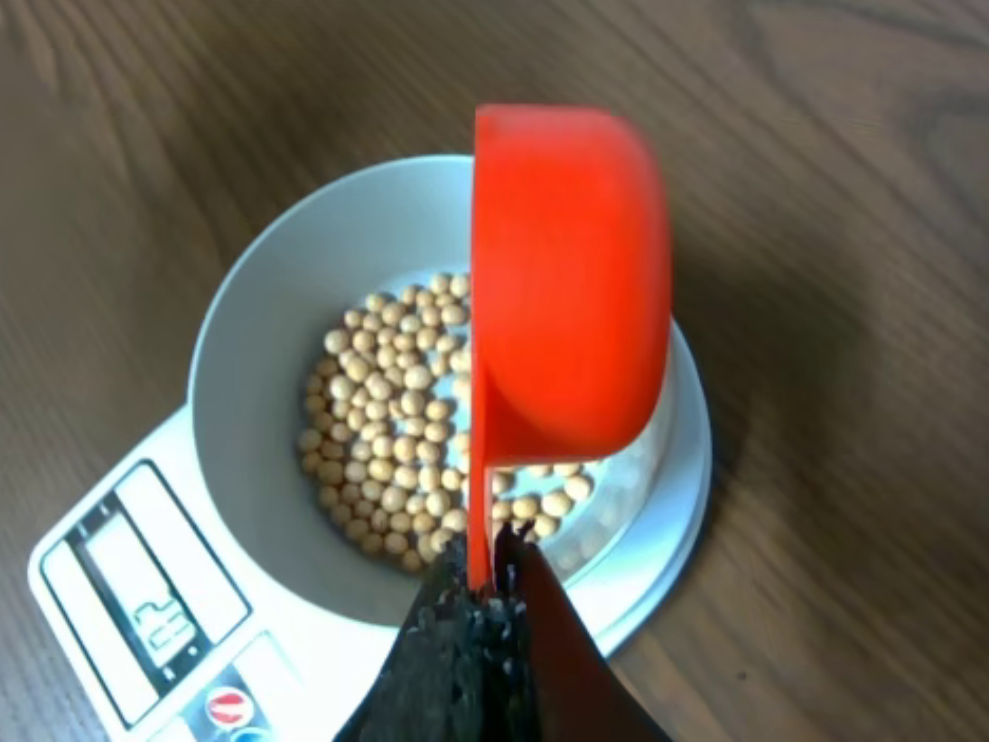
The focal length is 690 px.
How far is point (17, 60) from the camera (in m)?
0.34
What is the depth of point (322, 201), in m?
0.19
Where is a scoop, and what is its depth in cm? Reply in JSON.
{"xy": [571, 258], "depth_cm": 9.4}
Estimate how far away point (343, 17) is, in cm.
32.4
